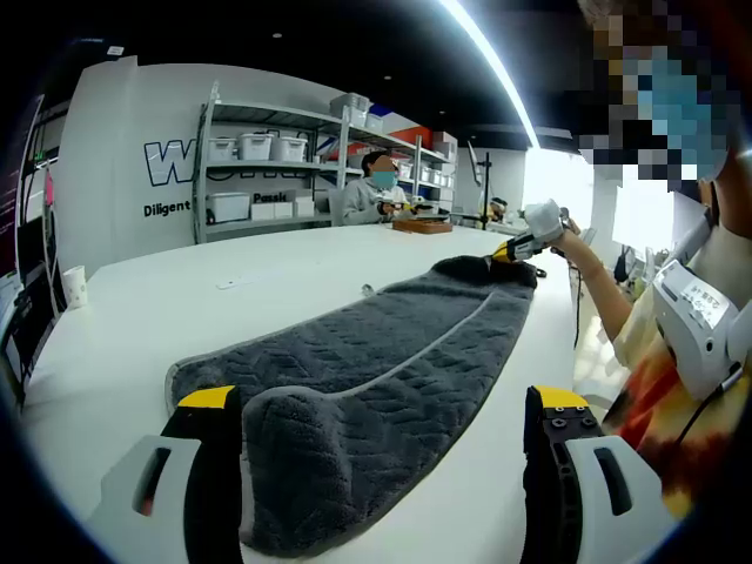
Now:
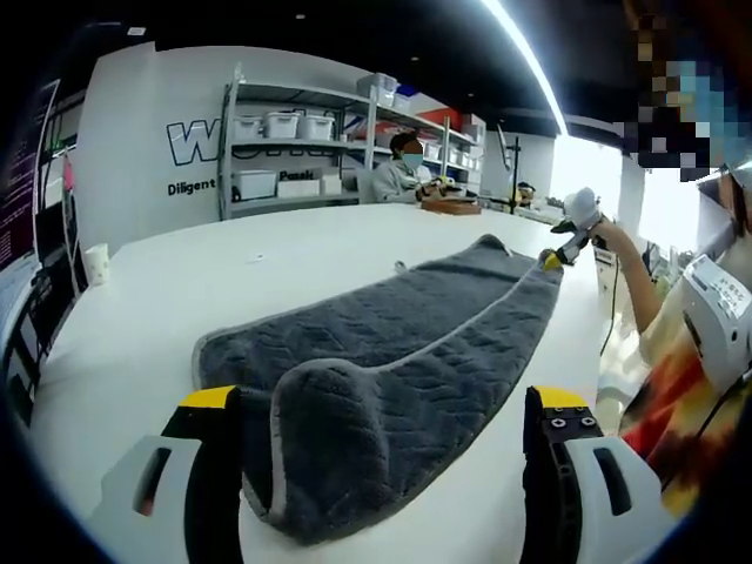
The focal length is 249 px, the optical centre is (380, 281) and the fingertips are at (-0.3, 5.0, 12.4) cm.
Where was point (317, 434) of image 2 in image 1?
[281, 457]
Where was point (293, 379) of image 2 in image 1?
[256, 407]
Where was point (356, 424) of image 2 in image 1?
[316, 449]
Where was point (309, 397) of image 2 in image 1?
[271, 424]
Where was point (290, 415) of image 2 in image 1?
[255, 440]
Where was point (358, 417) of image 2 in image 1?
[318, 442]
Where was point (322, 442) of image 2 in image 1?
[286, 465]
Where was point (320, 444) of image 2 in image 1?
[284, 467]
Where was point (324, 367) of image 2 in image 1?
[285, 394]
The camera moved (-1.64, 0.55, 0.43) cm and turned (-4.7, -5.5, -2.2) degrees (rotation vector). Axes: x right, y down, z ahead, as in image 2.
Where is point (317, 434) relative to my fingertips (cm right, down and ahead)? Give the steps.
In image 1: (281, 457)
Lens distortion: too large to triangulate
Estimated depth ~ 13.9 cm
Right of the camera ~ -4.2 cm
Down from the camera ~ 10.2 cm
Offset = (right, down, depth) - fingertips = (-4.2, 10.2, 13.9) - (-0.3, 5.0, 12.4) = (-3.9, 5.2, 1.5) cm
Between the fingers? no
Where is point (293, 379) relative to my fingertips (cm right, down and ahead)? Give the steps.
In image 1: (256, 407)
Lens distortion: too large to triangulate
Estimated depth ~ 15.1 cm
Right of the camera ~ -5.9 cm
Down from the camera ~ 6.7 cm
Offset = (right, down, depth) - fingertips = (-5.9, 6.7, 15.1) - (-0.3, 5.0, 12.4) = (-5.6, 1.7, 2.7) cm
Between the fingers? no
